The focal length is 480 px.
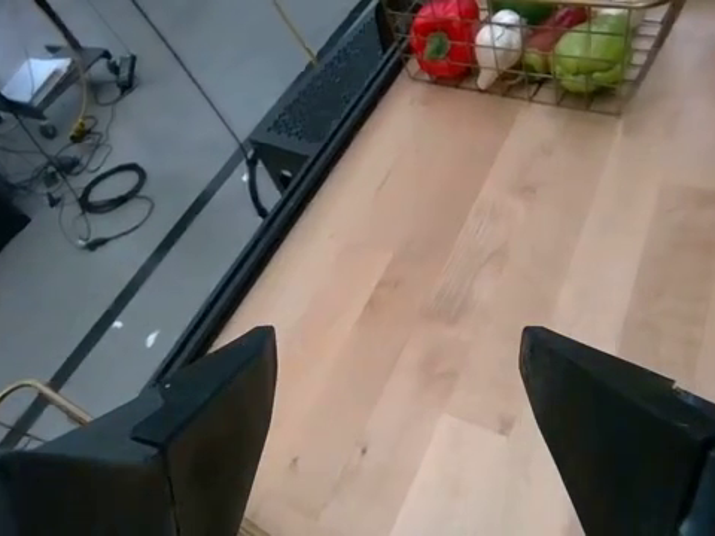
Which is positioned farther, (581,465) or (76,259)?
(76,259)

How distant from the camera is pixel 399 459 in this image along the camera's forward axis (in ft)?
1.080

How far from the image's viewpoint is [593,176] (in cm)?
42.5

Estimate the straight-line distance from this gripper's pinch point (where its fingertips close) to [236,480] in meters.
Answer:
0.045

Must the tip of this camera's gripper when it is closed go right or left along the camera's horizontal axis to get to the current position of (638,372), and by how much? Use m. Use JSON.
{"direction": "right", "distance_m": 0.037}

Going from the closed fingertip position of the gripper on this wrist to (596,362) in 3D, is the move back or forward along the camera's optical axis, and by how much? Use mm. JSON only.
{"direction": "back", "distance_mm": 25}

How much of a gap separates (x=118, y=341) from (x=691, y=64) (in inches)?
65.26

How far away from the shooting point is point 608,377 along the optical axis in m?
0.078

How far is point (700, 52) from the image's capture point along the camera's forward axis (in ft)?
1.571

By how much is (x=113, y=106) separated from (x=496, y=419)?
9.155 feet

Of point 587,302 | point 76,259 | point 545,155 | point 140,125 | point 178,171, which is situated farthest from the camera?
point 140,125

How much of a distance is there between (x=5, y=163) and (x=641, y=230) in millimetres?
2820

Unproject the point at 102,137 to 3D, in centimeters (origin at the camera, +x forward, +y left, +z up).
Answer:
(239.9, 127.6, 65.0)

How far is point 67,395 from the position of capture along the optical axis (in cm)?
152.9

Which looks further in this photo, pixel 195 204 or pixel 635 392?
pixel 195 204

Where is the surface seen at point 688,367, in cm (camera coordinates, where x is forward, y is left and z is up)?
(31.5, -21.8, -6.5)

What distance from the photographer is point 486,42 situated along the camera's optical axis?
493 millimetres

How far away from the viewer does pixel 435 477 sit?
12.45 inches

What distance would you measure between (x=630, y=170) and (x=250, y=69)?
91.15 inches

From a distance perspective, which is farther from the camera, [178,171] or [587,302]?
[178,171]

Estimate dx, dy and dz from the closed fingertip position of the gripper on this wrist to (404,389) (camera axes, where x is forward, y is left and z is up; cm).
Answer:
(24.7, -2.5, -7.0)

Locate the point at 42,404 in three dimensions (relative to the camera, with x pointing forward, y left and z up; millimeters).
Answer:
(1537, 1017, -440)

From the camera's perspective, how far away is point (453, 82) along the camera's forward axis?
549 millimetres

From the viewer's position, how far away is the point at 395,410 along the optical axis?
34.9cm

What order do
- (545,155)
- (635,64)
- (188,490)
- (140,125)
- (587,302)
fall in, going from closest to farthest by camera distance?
(188,490) → (587,302) → (545,155) → (635,64) → (140,125)

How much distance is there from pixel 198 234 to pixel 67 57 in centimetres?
167.5

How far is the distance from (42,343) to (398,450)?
70.33 inches
